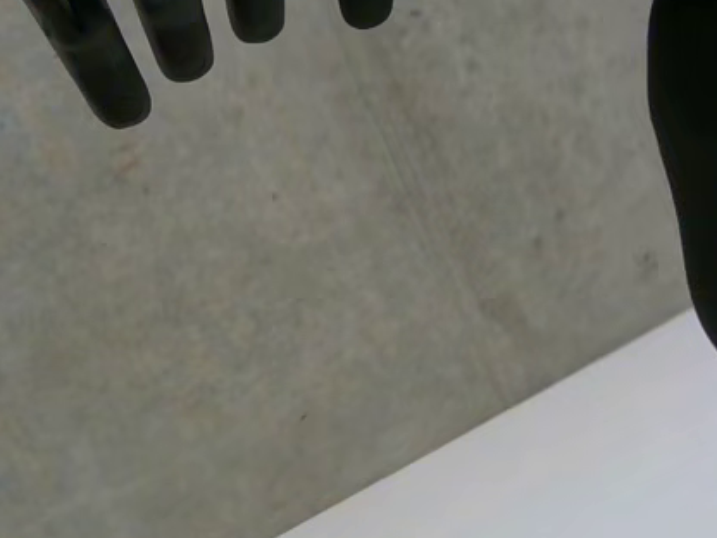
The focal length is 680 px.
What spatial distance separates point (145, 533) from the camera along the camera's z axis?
68.6cm

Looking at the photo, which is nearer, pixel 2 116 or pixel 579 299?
pixel 2 116

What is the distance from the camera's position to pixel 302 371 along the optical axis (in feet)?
2.303

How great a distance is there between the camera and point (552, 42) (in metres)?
0.723

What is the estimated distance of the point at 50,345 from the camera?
0.660 metres

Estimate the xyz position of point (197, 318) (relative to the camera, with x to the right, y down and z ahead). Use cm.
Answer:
(-16.0, 4.9, 68.1)

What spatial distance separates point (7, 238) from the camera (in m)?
0.647

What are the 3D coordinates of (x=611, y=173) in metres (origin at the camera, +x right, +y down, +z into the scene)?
(0.282, -0.107, 0.745)

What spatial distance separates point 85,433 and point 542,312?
490 millimetres

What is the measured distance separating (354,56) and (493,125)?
164 mm

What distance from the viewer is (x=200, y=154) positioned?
0.670 metres

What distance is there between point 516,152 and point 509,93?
63mm

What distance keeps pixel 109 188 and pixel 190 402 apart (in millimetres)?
224

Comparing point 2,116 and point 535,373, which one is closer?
point 2,116

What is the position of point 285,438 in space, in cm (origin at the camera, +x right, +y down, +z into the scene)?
(-7.6, 17.7, 70.4)

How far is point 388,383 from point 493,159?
264 millimetres

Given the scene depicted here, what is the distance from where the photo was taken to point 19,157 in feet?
2.110

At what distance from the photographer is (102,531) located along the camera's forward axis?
0.679 m

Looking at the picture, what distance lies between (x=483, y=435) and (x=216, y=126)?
41.9 centimetres

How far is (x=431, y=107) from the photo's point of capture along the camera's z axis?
0.706 m
